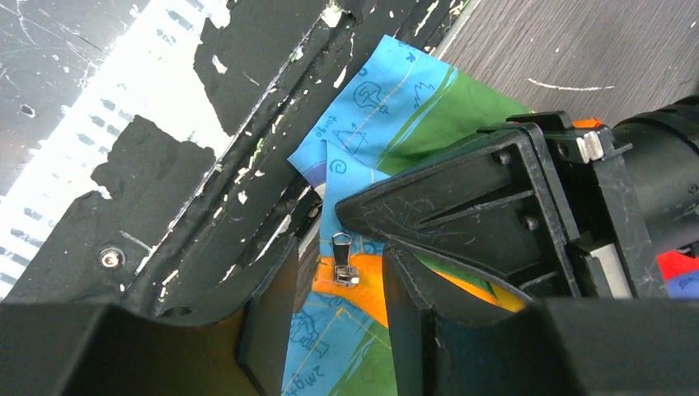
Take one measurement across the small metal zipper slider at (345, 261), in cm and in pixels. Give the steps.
Actual span ≈ 2.4 cm
Endpoints: (344, 232), (347, 286)
Span in the image = √((347 - 344)² + (286 - 232)²) = 54 px
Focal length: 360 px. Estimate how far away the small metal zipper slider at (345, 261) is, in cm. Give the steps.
Distance from the camera = focal length × actual span / span in the image = 360 × 2.4 / 54 = 16.0 cm
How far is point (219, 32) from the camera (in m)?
0.182
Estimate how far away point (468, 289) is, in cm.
15.7
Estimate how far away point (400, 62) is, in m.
0.190
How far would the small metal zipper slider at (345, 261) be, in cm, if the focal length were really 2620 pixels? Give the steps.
Distance from the camera = focal length × actual span / span in the image = 2620 × 2.4 / 54 = 116.4 cm
